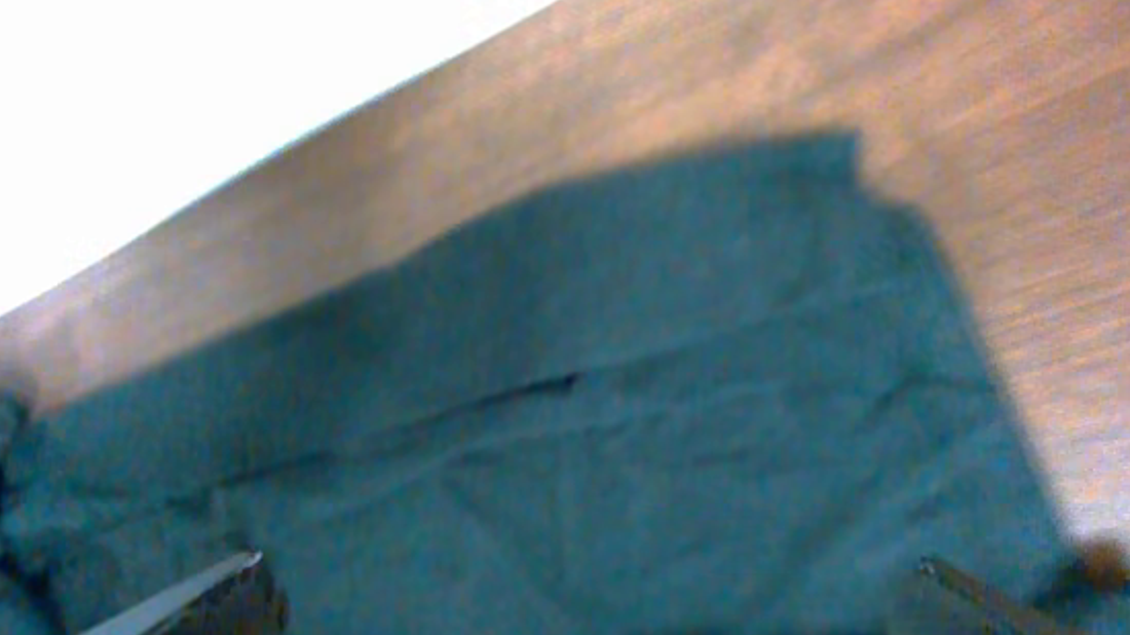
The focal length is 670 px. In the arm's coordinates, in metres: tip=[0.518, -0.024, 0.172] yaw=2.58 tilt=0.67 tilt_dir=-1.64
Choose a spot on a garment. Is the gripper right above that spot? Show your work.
Garment: pixel (588, 459)
Where the gripper would land: (747, 500)
Error right in the picture: about -0.066 m
Error up in the picture: about 0.015 m
Picture right, in the arm's axes = (cos(yaw), sin(yaw)) = (cos(2.58), sin(2.58)) = (-0.846, 0.533)
Picture up, in the arm's axes = (-sin(yaw), cos(yaw)) = (-0.533, -0.846)
Move = error right * picture right + error up * picture up = -0.066 * (-0.846, 0.533) + 0.015 * (-0.533, -0.846) = (0.048, -0.048) m
Target = tip + move = (0.518, -0.024) + (0.048, -0.048) = (0.566, -0.072) m
Length of the move = sqrt(0.048^2 + (-0.048)^2) = 0.068 m
Lined up (within 0.02 m)? 0.068 >= 0.02, so no
